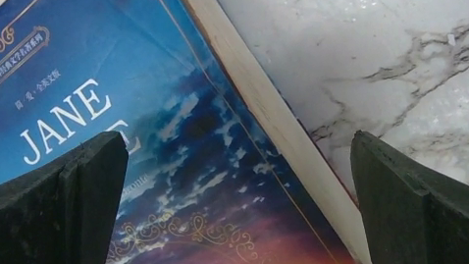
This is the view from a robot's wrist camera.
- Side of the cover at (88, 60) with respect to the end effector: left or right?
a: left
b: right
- a
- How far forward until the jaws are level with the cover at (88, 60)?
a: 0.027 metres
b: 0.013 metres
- a
